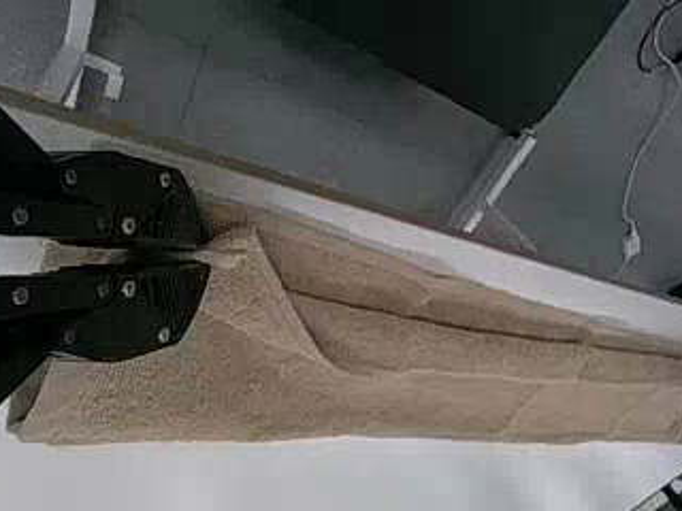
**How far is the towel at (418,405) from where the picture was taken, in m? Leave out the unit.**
0.372

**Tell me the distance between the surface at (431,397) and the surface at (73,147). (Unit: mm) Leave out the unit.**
300

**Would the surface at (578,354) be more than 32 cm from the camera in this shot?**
Yes.

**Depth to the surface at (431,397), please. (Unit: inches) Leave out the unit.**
14.6

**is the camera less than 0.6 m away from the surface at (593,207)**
No.

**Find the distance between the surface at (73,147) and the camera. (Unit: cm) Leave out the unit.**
18.6

